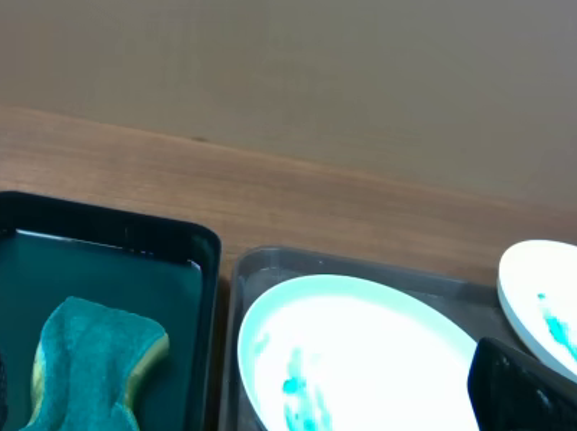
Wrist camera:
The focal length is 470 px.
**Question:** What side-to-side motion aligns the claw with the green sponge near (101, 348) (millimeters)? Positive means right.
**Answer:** -78

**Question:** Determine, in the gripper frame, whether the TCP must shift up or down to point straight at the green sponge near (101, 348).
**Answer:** down

